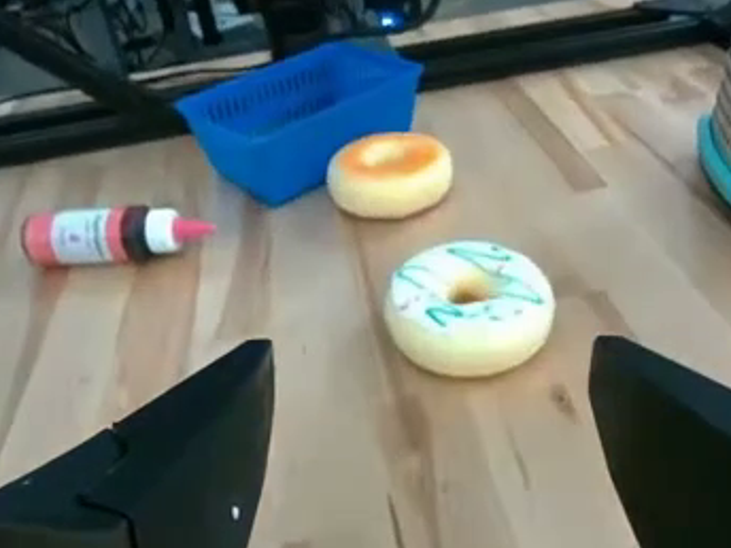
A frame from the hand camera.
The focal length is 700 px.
> Moving leftward in the image from the pink-tipped bottle near column 100, row 234, is the gripper heading toward or away from the plain glazed donut near column 389, row 179?
away from
> Which way should the camera turn, left or right, for the pink-tipped bottle near column 100, row 234 to still be visible after whatever is at the centre of the current view has left the frame?
left
> Plotting raw top-origin pixel (x, y) centers on a standard y-up chart, which point sits nearer the chart's top, the white-iced donut near column 468, row 309 or the plain glazed donut near column 389, row 179?
the white-iced donut
> Sweeping a ruler's edge top-to-bottom across the picture, which object does it meet first, the plain glazed donut near column 389, row 179 or the white-iced donut near column 468, row 309?
the plain glazed donut
